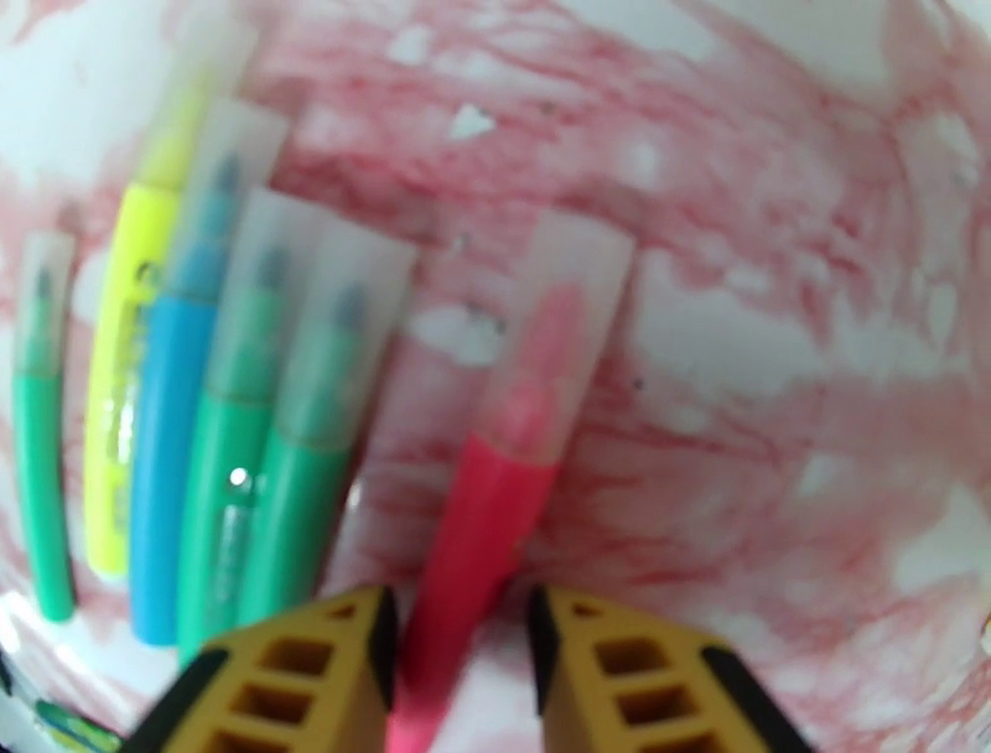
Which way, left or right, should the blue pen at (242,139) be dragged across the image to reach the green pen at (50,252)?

Left

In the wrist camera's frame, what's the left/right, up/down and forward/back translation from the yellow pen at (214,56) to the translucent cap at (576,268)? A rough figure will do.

0.07 m to the right, 0.05 m down, 0.01 m back

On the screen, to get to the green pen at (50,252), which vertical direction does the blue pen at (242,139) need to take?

Down

